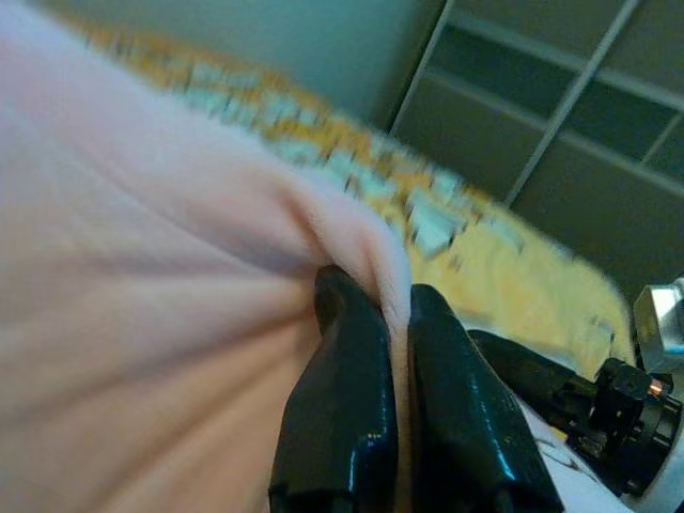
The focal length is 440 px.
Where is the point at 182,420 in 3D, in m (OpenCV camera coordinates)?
(-0.037, 0.038, 0.100)

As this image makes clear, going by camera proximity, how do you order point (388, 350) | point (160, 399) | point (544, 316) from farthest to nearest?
1. point (544, 316)
2. point (160, 399)
3. point (388, 350)

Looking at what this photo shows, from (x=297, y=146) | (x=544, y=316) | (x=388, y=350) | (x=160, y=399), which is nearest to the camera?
(x=388, y=350)

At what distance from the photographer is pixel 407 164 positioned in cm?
102.5

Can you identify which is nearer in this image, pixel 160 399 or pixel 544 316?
pixel 160 399

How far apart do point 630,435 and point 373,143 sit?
978mm

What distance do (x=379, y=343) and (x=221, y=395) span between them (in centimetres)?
4.9

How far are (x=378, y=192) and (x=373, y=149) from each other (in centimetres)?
36.1

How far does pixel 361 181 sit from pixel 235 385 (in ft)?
2.441

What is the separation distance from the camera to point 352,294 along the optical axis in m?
0.086

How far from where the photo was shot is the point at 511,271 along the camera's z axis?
626mm

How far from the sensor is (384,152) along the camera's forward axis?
1.049 metres

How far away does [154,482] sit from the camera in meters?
0.093

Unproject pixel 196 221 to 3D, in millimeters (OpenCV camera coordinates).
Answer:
(-39, -9, 114)

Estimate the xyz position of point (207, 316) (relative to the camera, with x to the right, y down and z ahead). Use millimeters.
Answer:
(-34, 15, 108)

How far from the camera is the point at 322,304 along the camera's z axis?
91 millimetres

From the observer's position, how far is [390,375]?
0.068 meters

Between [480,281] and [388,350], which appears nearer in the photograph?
[388,350]

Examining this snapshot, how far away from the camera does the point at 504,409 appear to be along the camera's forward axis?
0.064m

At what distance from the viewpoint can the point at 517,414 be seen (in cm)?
6.4

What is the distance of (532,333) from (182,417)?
0.537 metres

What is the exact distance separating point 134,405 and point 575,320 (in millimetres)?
667

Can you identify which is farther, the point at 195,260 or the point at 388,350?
the point at 195,260
